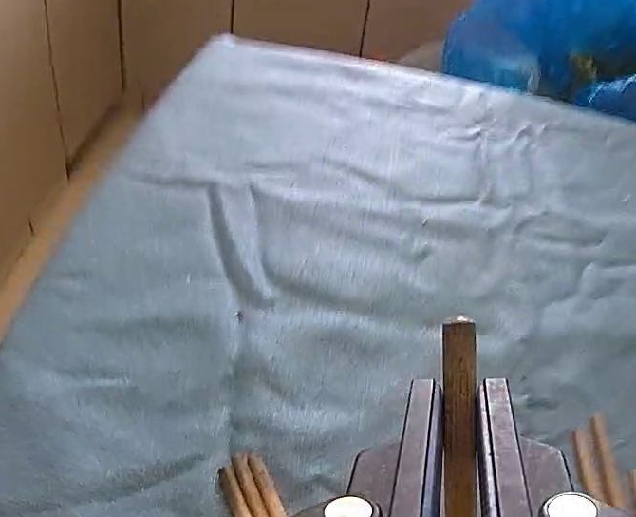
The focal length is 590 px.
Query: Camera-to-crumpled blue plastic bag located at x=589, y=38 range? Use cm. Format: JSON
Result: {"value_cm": 75.3}
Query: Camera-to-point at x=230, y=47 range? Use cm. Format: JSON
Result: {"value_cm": 57.3}
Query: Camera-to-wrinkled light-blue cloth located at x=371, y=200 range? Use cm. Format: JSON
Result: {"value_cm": 42.2}
